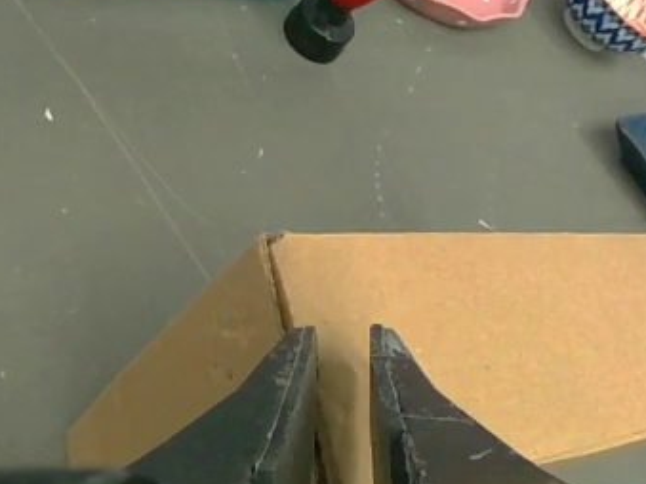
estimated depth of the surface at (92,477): 3.5 cm.
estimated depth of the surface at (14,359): 30.0 cm.
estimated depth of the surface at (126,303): 33.5 cm.
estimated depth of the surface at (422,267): 17.9 cm.
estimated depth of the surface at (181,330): 19.6 cm.
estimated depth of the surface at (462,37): 56.9 cm.
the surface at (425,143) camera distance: 49.1 cm.
